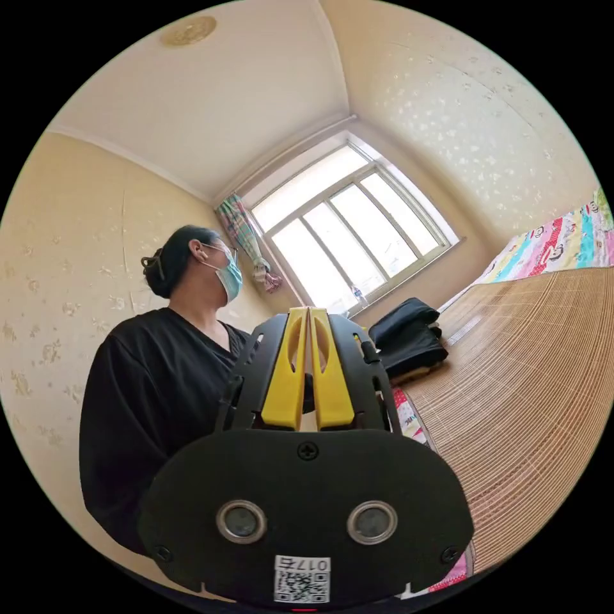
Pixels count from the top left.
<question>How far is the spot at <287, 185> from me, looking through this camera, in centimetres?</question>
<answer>It's 211.4 cm away.</answer>
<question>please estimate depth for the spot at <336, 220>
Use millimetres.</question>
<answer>Looks like 1924 mm.</answer>
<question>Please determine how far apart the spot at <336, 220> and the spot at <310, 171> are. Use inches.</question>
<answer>Approximately 36.3 in.</answer>
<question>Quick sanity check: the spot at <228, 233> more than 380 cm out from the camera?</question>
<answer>no</answer>
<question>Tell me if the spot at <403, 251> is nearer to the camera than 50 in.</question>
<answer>no</answer>
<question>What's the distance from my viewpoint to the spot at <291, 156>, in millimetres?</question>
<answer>It's roughly 1785 mm from the lens.</answer>
